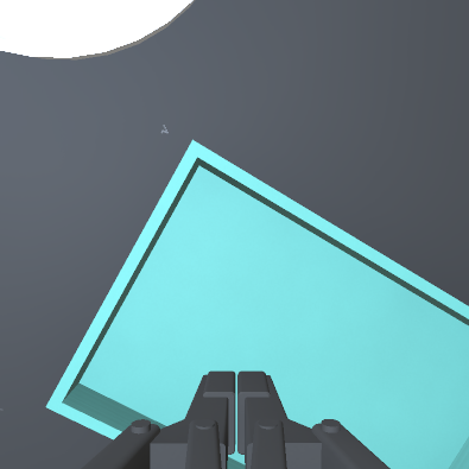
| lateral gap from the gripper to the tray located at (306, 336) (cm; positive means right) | 2.8 |
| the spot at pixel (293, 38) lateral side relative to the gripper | right |
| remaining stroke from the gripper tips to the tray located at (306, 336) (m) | 0.020 |
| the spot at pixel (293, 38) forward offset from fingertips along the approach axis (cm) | 1.9 |
